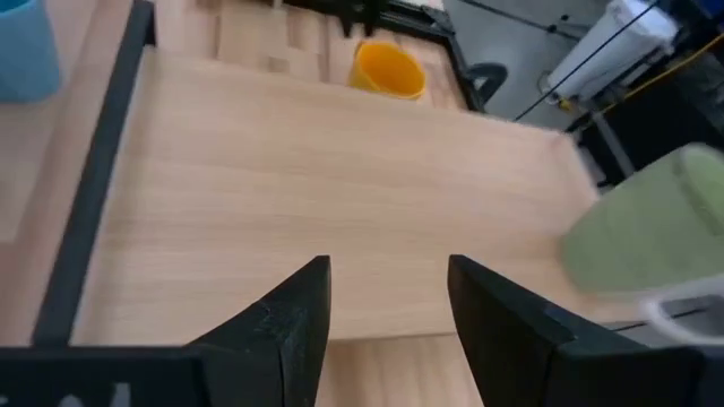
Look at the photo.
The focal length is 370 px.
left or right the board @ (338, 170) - left
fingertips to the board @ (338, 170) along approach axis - 0.153 m
